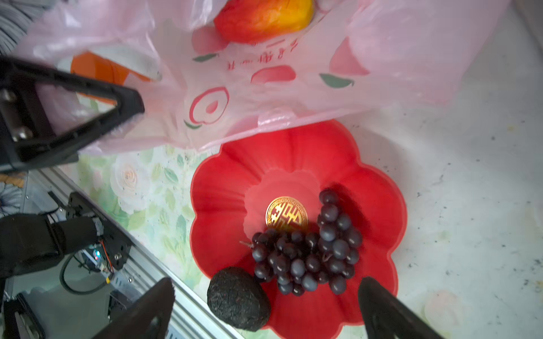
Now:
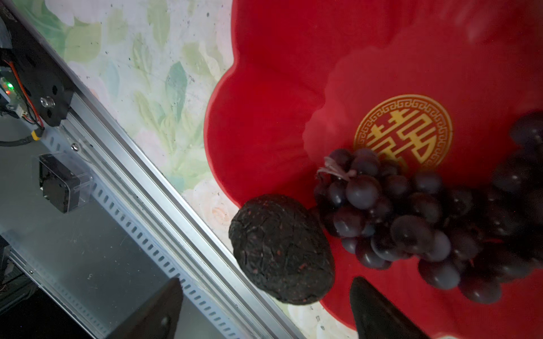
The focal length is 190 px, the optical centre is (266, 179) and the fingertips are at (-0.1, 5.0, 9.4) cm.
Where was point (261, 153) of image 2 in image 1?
[222, 247]
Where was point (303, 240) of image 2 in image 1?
[236, 285]
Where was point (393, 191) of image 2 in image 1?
[278, 245]
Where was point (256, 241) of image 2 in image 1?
[213, 292]
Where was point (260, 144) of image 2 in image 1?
[222, 242]
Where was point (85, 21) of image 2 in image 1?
[138, 210]
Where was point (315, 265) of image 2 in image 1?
[245, 297]
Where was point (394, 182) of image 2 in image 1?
[278, 241]
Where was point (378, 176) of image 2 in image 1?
[272, 240]
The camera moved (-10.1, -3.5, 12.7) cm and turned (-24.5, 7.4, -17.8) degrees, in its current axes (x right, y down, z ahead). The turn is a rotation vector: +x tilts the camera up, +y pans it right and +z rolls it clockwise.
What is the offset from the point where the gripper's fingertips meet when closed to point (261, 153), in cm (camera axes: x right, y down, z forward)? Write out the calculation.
In image 1: (222, 247)
Lens distortion: small
With the camera's turn undone = (222, 247) rotated by (24.5, -7.4, 17.8) degrees = (191, 145)
Parallax in x = 191 - 261 = -70 px
Pixels from centre = 191 - 266 = -75 px
Depth = (focal length * move right - pixels from centre * move ahead) / parallax = (190 * (-10.1) - (-75) * 12.7) / (-70) = (-1919 - (-952.5)) / (-70) = -966.5 / (-70) = 13.8 cm
Right of the camera = (x - centre x) * depth / focal length = (261 - 266) * 13.8 / 190 = -0.4 cm
Down from the camera = (y - centre y) * depth / focal length = (153 - 179) * 13.8 / 190 = -1.9 cm
Offset = (right, down, depth) - fingertips = (-0.4, -1.9, 13.8) - (-0.1, 5.0, 9.4) = (-0.3, -6.9, 4.4) cm
Between the fingers? no
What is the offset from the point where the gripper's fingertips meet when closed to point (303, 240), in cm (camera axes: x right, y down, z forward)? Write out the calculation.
In image 1: (236, 285)
Lens distortion: small
With the camera's turn undone = (236, 285) rotated by (24.5, -7.4, 17.8) degrees = (198, 181)
Parallax in x = 198 - 303 = -105 px
Pixels from centre = 198 - 266 = -68 px
Depth = (focal length * move right - pixels from centre * move ahead) / parallax = (190 * (-10.1) - (-68) * 12.7) / (-105) = (-1919 - (-863.6)) / (-105) = -1055.4 / (-105) = 10.1 cm
Right of the camera ≈ 2.0 cm
Down from the camera ≈ 3.0 cm
Offset = (right, down, depth) - fingertips = (2.0, 3.0, 10.1) - (-0.1, 5.0, 9.4) = (2.1, -2.0, 0.7) cm
Between the fingers? maybe
